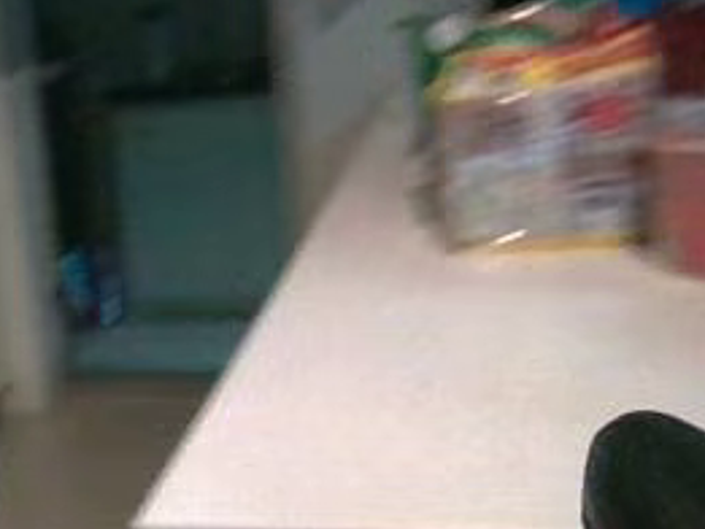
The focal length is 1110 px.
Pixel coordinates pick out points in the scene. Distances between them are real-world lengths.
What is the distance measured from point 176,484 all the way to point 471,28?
1.644 feet

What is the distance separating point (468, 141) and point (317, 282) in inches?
5.20

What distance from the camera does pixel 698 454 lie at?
0.09 metres

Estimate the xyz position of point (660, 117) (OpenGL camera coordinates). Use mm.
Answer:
(187, 89, -720)

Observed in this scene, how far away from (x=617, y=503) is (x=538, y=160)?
635mm

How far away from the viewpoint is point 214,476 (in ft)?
1.38

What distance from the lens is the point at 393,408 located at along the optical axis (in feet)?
1.60

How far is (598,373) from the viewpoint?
20.38 inches

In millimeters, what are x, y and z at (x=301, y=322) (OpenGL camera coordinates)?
(-30, -33, -618)

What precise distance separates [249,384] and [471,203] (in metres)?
0.26

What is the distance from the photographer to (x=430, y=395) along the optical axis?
19.71 inches

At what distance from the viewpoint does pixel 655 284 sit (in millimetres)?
646

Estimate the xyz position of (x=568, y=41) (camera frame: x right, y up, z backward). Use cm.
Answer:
(14.0, 14.6, -76.9)

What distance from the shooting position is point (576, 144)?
2.349ft

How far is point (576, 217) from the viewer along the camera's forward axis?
0.73 m

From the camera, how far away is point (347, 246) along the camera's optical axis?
78.7cm

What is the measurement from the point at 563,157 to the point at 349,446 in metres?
0.33
